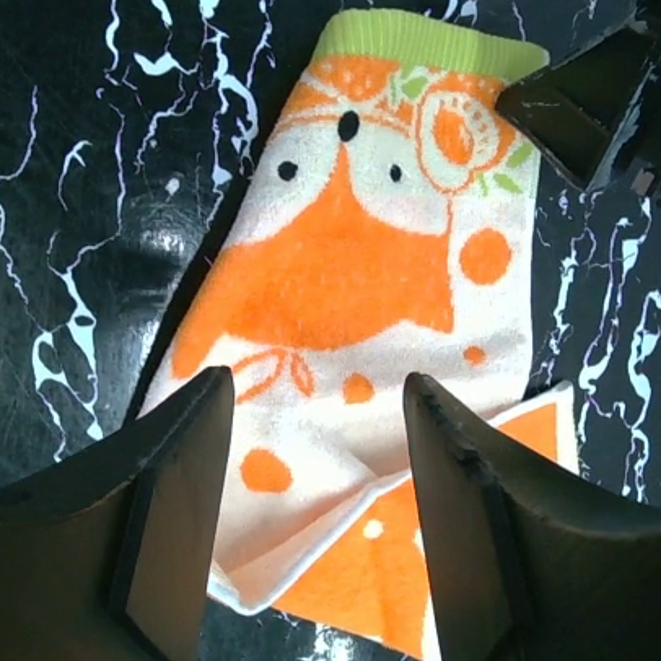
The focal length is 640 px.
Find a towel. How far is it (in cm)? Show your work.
Location: (373, 262)
Edges: (231, 606), (506, 39)
Size in pixels = √((506 - 231)² + (606 - 39)²) = 630 px
Actual size ≈ 28.5 cm
Depth = focal length × actual size / size in pixels = 640 × 28.5 / 630 = 29.0 cm
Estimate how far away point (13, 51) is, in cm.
23.1
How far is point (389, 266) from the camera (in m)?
0.300
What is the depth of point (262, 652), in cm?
31.8
